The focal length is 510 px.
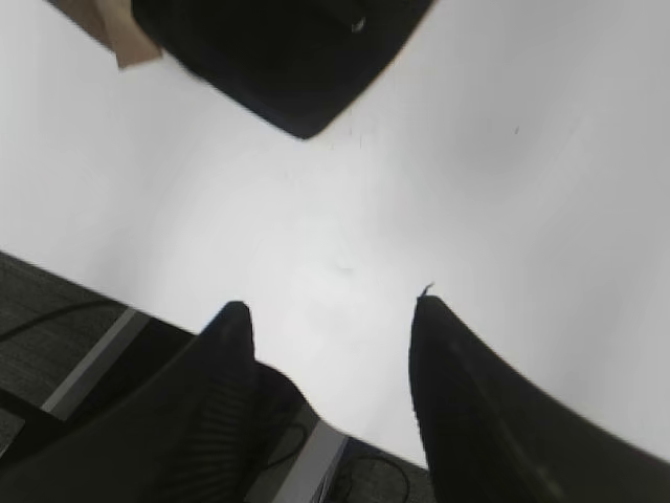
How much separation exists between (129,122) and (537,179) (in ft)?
0.92

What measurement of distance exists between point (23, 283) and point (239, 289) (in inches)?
47.55

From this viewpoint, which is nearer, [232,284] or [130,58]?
[130,58]

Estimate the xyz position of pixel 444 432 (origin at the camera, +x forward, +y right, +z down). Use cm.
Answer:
(9.5, 2.0, 3.7)

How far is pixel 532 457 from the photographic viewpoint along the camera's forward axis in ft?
0.21

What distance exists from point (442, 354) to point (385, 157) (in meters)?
0.25

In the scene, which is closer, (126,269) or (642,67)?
(642,67)

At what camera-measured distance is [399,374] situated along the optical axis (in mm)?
364

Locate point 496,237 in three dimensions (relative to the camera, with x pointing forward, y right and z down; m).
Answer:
(0.332, 0.103, 0.003)

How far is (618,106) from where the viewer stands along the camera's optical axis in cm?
30.5

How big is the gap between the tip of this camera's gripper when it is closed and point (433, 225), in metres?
0.23

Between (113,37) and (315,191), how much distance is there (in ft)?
0.49

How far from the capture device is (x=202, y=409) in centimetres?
7.8

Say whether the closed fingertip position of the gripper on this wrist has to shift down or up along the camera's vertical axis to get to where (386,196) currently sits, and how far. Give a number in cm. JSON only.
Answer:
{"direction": "up", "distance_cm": 4.9}

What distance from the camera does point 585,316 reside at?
1.087 feet

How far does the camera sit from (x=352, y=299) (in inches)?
14.17

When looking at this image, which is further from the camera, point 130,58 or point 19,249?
point 19,249

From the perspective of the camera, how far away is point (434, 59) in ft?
1.05

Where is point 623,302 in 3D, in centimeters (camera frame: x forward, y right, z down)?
(32.5, 17.9, 4.4)

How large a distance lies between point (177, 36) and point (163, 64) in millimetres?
37

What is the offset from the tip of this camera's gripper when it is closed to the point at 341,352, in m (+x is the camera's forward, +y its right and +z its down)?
(0.248, 0.004, 0.061)

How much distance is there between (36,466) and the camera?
0.06 m

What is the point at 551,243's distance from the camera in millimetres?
327

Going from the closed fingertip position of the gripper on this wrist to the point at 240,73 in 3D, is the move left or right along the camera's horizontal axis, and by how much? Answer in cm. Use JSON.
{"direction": "left", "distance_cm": 6.0}

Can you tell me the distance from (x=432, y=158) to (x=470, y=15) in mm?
88
